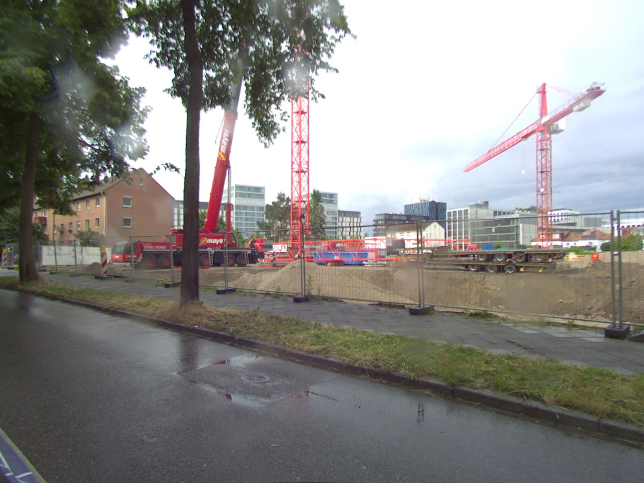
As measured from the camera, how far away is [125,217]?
53.1 meters

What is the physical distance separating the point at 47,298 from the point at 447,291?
26836 mm

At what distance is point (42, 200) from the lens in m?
28.5

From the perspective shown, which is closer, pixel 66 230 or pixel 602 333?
pixel 602 333

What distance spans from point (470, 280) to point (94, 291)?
26609 mm

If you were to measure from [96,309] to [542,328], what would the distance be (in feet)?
71.8

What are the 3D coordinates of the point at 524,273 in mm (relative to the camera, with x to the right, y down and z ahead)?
(15937, 2478, 32130)

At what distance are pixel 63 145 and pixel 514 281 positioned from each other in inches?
1156

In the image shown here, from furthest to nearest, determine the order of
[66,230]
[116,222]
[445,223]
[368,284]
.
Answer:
[66,230]
[116,222]
[368,284]
[445,223]

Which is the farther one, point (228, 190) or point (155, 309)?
point (228, 190)

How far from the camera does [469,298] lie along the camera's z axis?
101ft

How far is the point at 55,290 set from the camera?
1442 cm

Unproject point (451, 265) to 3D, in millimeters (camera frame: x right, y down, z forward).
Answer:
(11005, 1963, 34701)

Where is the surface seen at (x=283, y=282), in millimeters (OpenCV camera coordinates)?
(-2605, 2708, 27233)

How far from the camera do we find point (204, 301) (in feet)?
32.6

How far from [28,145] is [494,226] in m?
22.2

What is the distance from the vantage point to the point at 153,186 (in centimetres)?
5642

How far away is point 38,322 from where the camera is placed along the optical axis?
27.5ft

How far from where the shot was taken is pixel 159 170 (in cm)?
875

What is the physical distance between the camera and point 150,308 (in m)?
9.49

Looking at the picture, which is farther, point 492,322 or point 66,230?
point 66,230

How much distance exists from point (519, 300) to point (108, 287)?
26.0 meters

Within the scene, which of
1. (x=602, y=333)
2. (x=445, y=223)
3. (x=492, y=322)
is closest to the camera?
(x=445, y=223)
